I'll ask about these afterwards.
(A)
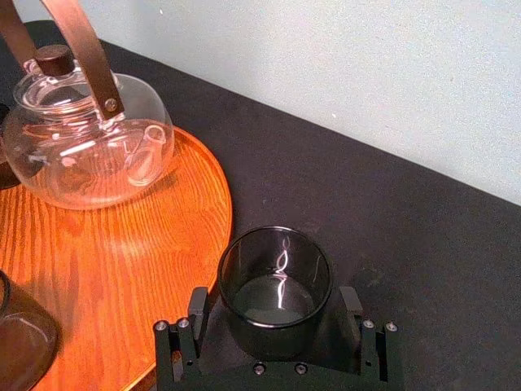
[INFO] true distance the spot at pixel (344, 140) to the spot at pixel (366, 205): 99 mm.
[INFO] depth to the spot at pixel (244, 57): 400 mm.
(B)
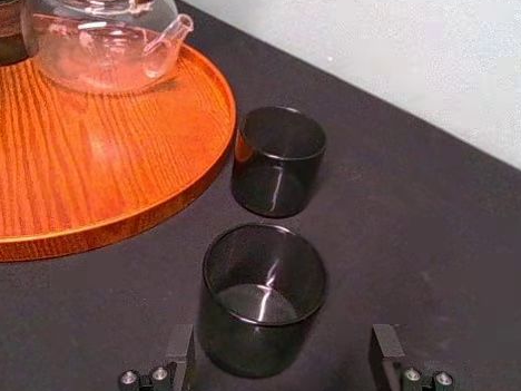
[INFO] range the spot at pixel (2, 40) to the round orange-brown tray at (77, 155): 157 mm.
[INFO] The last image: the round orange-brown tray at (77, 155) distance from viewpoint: 348 mm.
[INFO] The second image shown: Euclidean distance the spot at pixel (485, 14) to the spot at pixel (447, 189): 166 mm.
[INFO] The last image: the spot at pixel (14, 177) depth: 321 mm.
